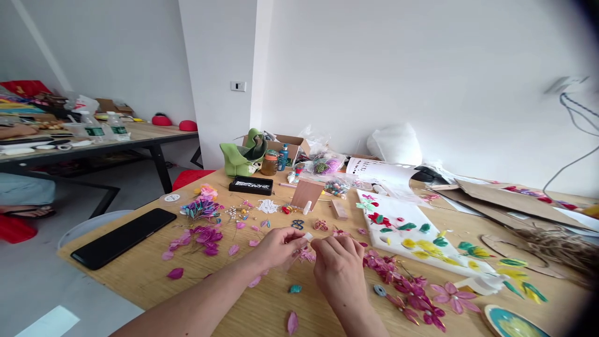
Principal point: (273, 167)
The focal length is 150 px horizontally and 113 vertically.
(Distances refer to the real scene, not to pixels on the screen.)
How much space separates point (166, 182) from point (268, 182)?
117.3 centimetres

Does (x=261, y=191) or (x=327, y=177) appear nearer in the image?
(x=261, y=191)

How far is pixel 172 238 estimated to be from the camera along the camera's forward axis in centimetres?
34.7

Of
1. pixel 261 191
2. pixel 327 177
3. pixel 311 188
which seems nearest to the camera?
pixel 311 188

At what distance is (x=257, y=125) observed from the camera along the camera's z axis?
125.1 cm

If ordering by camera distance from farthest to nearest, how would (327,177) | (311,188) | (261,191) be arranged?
(327,177)
(261,191)
(311,188)

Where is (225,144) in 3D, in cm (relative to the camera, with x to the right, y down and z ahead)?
(-17.6, -11.2, 53.4)

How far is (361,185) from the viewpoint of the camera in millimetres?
702

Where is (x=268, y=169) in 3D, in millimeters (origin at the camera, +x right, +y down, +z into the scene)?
(-24, 13, 701)

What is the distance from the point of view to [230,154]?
20.89 inches

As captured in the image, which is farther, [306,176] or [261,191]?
[306,176]

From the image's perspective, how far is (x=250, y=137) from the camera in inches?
24.22

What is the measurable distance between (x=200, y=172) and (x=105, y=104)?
1442 millimetres

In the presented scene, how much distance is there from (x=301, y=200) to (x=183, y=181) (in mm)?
898

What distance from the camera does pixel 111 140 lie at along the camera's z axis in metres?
0.909

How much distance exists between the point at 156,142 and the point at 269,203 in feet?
3.628

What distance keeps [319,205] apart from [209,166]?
4.743 feet

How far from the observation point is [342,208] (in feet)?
1.641

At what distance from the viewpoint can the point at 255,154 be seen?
0.744 m

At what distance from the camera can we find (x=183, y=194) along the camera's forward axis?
0.499 meters

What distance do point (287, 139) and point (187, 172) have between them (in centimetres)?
86.8

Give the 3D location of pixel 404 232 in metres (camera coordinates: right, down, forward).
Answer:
(0.382, 0.252, 0.428)
